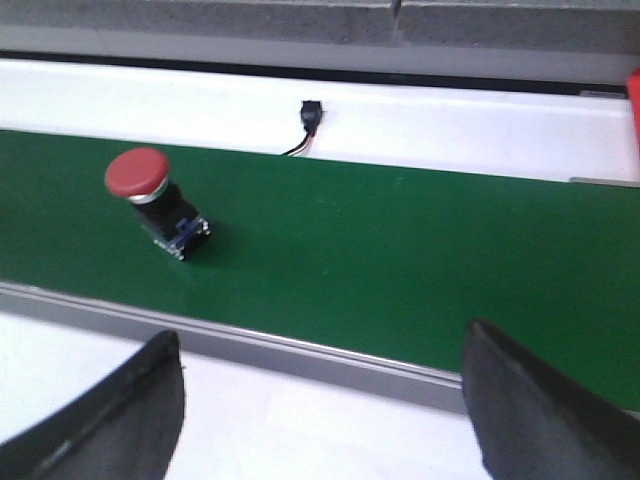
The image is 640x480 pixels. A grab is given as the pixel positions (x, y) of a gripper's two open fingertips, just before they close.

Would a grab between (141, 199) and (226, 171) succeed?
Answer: No

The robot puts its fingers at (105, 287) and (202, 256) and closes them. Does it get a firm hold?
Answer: No

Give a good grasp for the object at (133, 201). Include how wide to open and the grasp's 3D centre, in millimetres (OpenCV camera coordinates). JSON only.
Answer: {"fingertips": [[113, 226], [197, 176]], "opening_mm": 58, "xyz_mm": [-100, -17, 308]}

